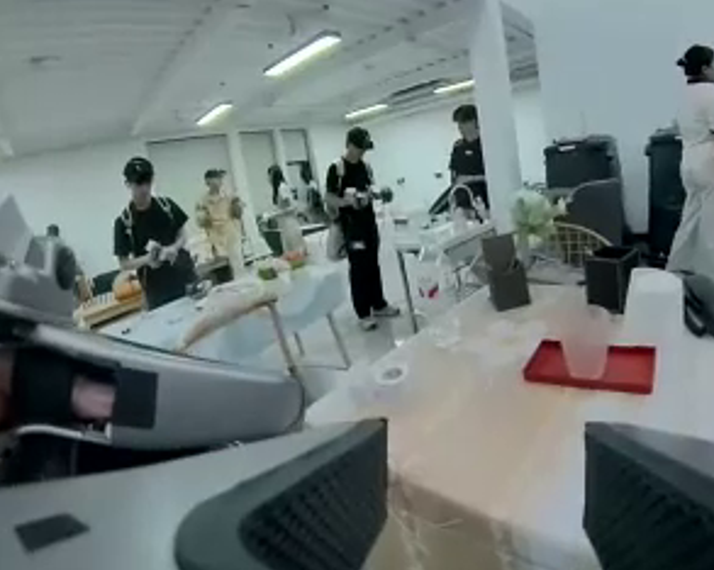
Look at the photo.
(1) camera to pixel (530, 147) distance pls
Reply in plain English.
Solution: Its depth is about 3.58 m.
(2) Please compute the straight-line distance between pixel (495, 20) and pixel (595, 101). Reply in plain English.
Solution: Approximately 1.17 m.
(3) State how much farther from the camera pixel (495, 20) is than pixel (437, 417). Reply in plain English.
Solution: 1.84 m, approximately.
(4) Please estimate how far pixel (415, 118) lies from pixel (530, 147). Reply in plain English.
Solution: They're about 2.01 m apart.
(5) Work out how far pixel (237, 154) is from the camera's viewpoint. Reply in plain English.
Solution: 5.38 m or so.
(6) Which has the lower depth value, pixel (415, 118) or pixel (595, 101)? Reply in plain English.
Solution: That would be pixel (595, 101).
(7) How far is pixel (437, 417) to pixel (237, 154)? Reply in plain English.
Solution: I'd say 5.62 m.
